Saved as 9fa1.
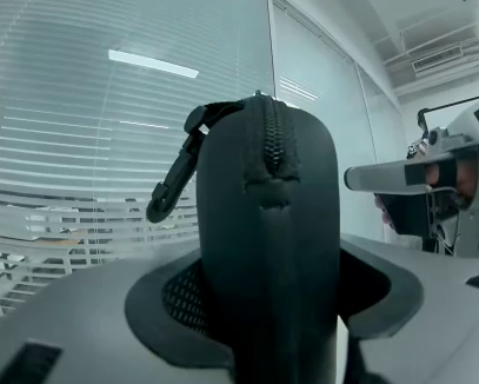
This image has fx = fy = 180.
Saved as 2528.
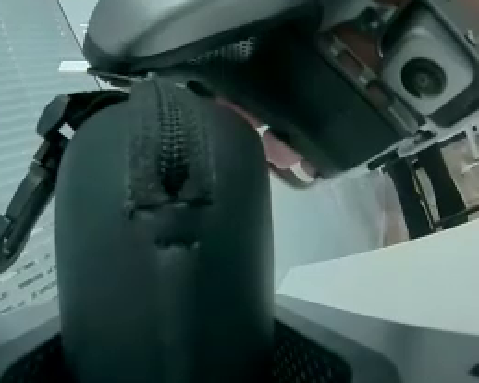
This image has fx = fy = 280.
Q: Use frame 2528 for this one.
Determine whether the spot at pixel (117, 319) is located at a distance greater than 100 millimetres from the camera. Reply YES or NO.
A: NO
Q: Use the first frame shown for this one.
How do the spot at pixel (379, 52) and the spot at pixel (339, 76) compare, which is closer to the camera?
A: spot at pixel (339, 76)
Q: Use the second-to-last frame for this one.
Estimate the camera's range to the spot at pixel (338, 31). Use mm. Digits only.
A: 974
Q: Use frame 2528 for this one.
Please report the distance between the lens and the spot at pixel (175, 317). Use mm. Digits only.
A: 66
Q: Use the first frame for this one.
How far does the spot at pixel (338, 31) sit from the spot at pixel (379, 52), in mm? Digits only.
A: 1891
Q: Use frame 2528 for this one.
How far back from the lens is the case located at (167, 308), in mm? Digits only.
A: 65
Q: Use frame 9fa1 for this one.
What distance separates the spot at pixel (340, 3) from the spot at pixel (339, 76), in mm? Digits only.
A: 1506
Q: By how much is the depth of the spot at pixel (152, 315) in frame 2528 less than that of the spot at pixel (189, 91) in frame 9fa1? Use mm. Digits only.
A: 374
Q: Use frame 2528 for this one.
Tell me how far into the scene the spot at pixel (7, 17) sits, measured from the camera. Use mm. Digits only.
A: 383
